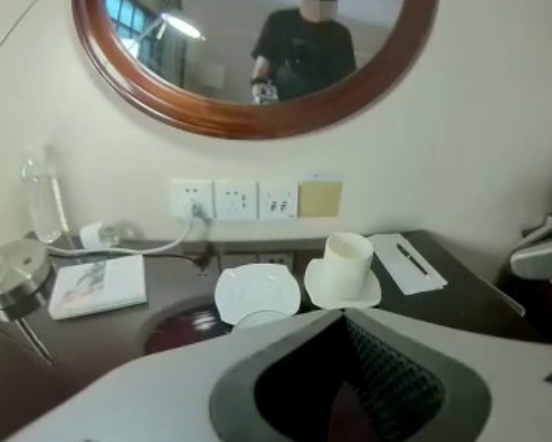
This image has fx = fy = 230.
I want to know how far the spot at <160, 259> is from the camera. Tell me briefly. About 504 millimeters from the camera.
distance camera the spot at <512, 58>
Tell me briefly. Roughly 369 millimeters.
Tell me the distance from the viewpoint to the spot at <338, 286>. Tell me briefly. It's about 395 millimeters away.
Depth reading at the spot at <239, 200>? Tell me briefly. The spot at <239, 200> sits about 537 millimeters away.
Camera-wise, the spot at <185, 20> or the spot at <456, 182>, which is closer? Tell me briefly. The spot at <185, 20>.
